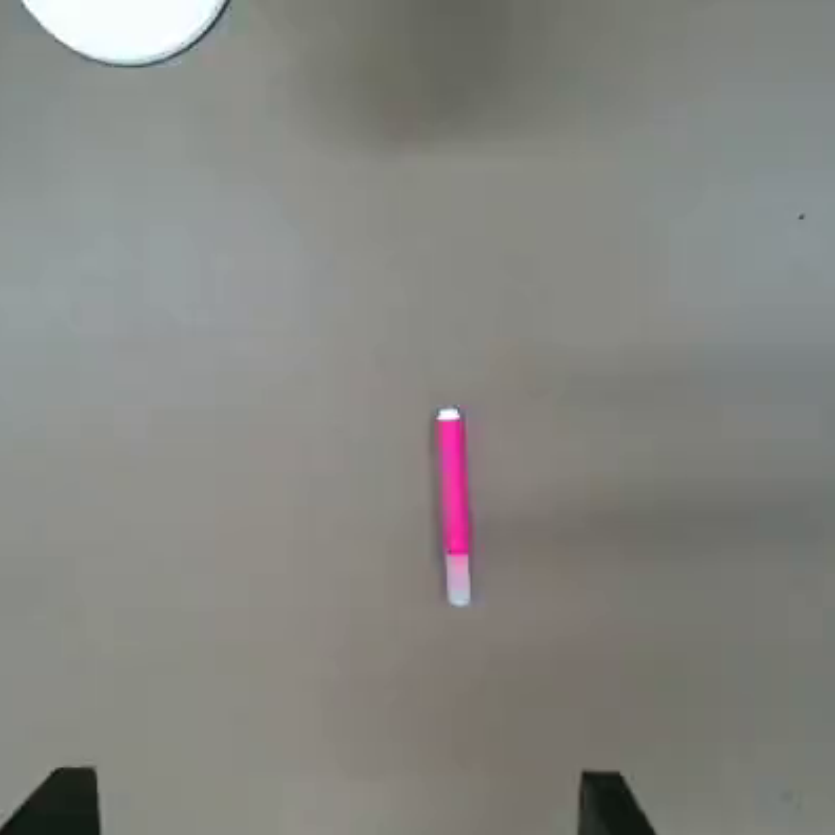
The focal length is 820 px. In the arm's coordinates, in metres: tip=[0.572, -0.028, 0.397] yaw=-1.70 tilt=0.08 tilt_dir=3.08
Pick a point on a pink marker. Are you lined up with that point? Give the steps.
Pink marker: pixel (452, 509)
Going straight down, the gripper lands at: (381, 472)
Offset right in the picture: about 0.047 m
Offset up in the picture: about -0.024 m
Picture right, in the arm's axes = (cos(yaw), sin(yaw)) = (cos(-1.70), sin(-1.70)) = (-0.129, -0.992)
Picture up, in the arm's axes = (-sin(yaw), cos(yaw)) = (0.992, -0.129)
Move = offset right * picture right + offset up * picture up = 0.047 * (-0.129, -0.992) + (-0.024) * (0.992, -0.129) = (-0.030, -0.044) m
Goal = tip + move = (0.572, -0.028) + (-0.030, -0.044) = (0.542, -0.072) m
Distance to move = sqrt((-0.030)^2 + (-0.044)^2) = 0.053 m
Lined up (within 0.02 m)? 0.053 >= 0.02, so no
